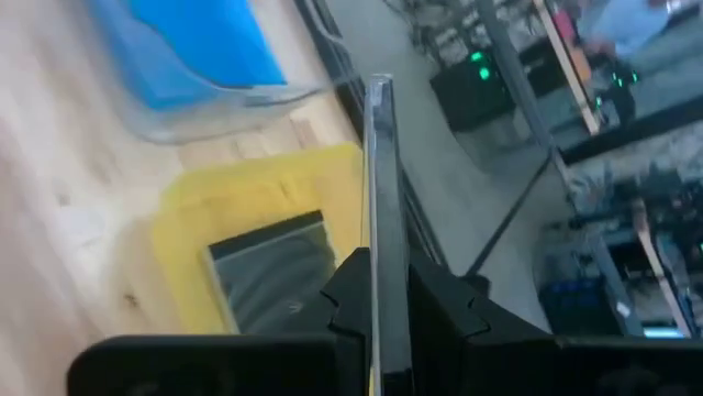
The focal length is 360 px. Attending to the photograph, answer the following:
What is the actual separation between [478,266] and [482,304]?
7.987 feet

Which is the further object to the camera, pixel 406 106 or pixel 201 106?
pixel 406 106

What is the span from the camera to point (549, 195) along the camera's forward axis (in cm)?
333.6

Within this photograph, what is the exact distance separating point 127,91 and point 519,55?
285.7 cm

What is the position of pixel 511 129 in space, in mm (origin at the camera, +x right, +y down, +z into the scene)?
(1333, -599, 3000)

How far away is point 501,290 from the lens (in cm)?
247.2

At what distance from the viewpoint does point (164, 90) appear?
0.824 feet

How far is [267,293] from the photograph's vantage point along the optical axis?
11.35 inches

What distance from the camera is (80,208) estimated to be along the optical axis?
0.728 ft

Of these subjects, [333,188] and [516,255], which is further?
[516,255]

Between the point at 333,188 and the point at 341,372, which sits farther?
the point at 333,188

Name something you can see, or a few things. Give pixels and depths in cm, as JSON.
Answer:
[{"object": "dark disc", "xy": [275, 264], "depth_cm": 30.2}]

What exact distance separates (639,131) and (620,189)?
475mm

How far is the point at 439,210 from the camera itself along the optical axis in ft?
7.315

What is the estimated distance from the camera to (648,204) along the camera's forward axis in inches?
109.46

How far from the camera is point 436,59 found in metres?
2.945

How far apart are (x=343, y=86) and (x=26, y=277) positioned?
351 mm

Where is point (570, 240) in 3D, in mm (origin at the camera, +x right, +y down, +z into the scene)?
(1911, 351, 3118)
